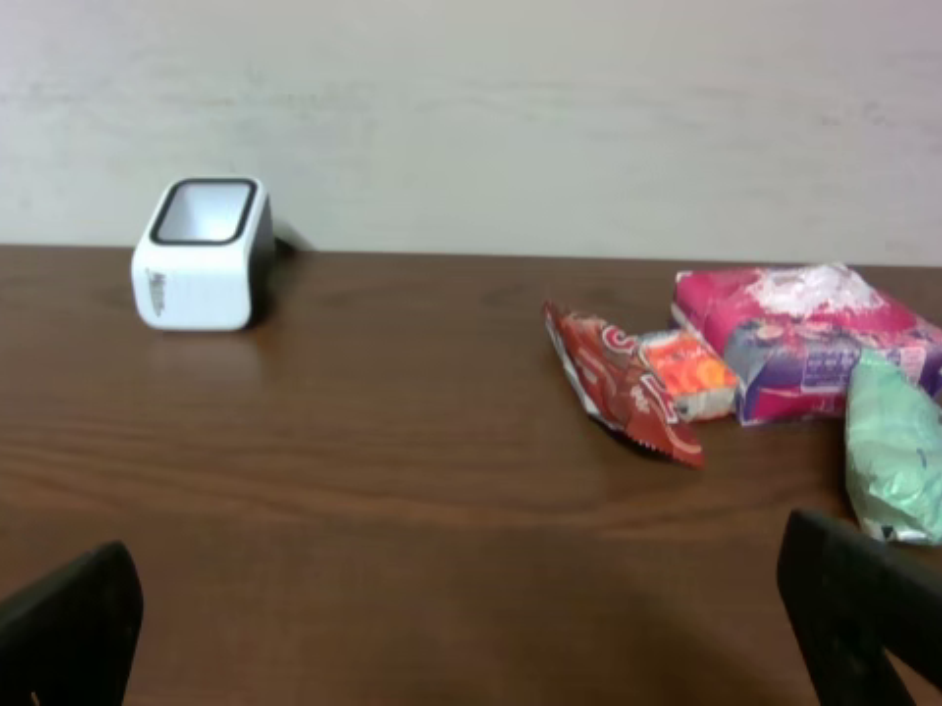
**Question:** How far must you still advance to be level with the white barcode scanner located at column 203, row 257 (centimeters)? A rough figure will do. Number only.
**Answer:** 37

**Question:** Does the TCP fall short of the pale green packet located at column 909, row 483 after 9 centimetres along its heading? Answer yes or no.
**Answer:** Yes

**Question:** Ignoring left-right and up-down, how far ahead of the fingers along the gripper's pointing direction is the red-orange packet located at column 627, row 401 (centimeters)? A rough figure will do. Number only.
**Answer:** 25

**Question:** Does the end effector need a leftward or rightward shift to align with the pale green packet located at column 909, row 483?
**Answer:** right

**Question:** Measure the sideways offset of the red-orange packet located at column 627, row 401 from the jaws. Measure in centimeters. A rough figure will do.
**Answer:** 10 right

